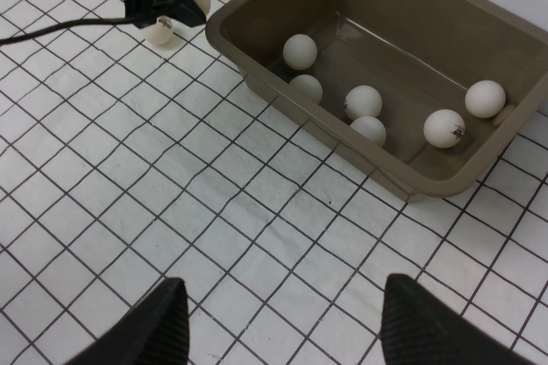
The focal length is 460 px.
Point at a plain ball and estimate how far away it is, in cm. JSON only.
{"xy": [485, 94], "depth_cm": 49.2}
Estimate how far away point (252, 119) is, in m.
0.52
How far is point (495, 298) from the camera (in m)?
0.42
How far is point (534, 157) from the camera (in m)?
0.49
